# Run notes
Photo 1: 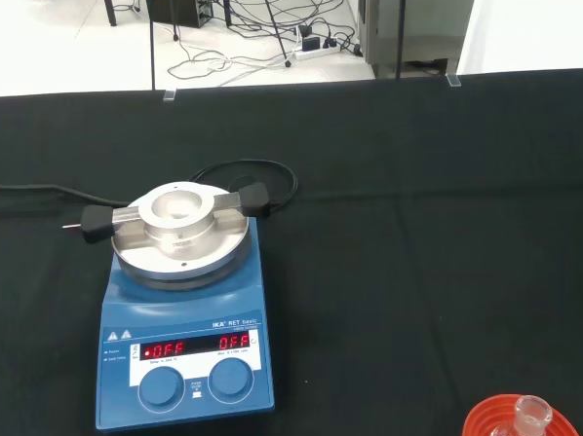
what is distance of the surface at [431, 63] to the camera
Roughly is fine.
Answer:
256 centimeters
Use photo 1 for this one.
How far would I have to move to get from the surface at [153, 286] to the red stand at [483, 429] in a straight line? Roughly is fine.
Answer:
33 centimeters
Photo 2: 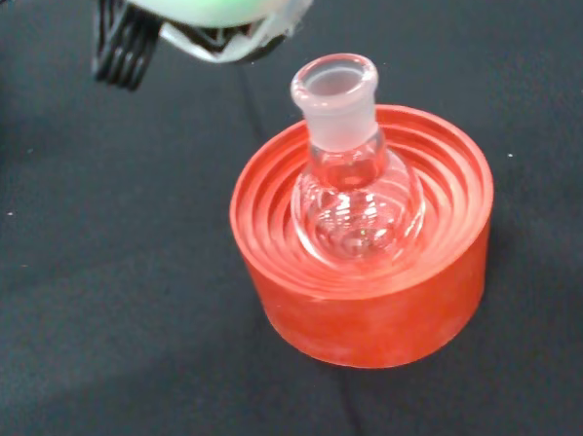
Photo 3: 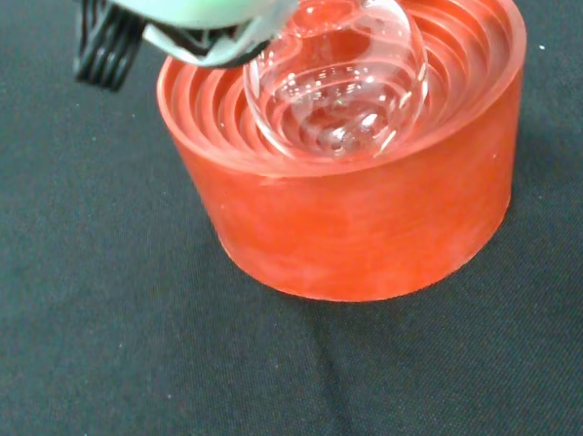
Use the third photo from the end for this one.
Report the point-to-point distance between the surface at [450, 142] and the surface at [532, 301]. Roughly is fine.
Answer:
32 centimeters
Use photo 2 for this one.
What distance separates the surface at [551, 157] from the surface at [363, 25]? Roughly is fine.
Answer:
16 centimeters
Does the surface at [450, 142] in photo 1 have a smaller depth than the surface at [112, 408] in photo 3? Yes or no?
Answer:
No
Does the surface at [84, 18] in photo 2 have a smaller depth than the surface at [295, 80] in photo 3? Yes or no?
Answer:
No
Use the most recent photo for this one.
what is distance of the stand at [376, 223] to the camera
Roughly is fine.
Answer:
14 centimeters
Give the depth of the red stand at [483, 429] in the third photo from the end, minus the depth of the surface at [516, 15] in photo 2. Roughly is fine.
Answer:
14 centimeters
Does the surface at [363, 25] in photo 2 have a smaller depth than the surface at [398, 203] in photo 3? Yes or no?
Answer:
No
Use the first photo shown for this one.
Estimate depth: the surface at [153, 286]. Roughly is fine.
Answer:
59 centimeters
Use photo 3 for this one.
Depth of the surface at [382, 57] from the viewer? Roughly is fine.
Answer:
15 centimeters
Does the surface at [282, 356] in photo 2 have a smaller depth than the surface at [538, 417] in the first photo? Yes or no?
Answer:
Yes
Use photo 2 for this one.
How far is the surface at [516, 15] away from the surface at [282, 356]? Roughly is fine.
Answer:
25 centimeters
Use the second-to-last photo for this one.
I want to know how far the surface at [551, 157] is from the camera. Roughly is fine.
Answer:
27 centimeters
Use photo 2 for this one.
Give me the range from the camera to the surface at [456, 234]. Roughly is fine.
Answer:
20 centimeters
